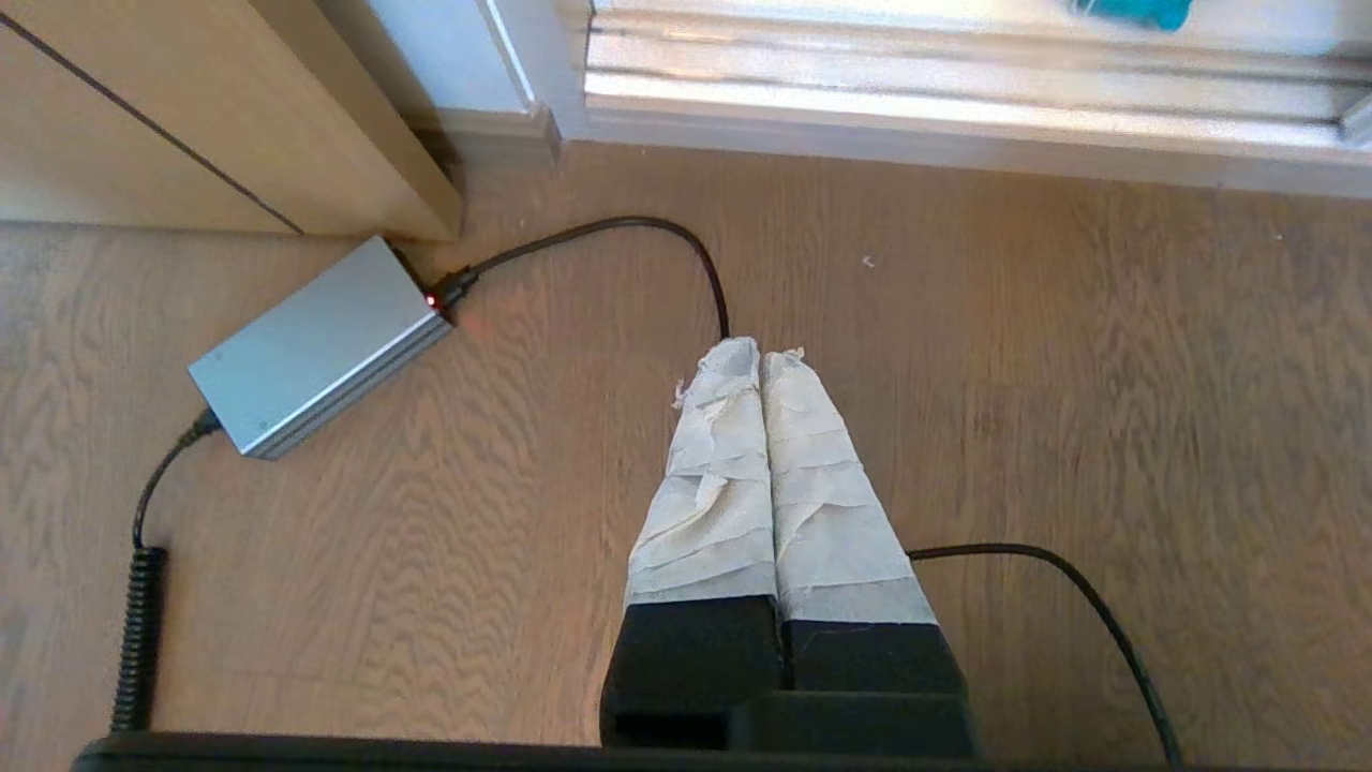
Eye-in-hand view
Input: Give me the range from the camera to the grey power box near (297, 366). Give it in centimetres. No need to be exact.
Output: 65
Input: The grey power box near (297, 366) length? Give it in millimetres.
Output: 217
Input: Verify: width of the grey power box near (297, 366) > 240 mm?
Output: No.
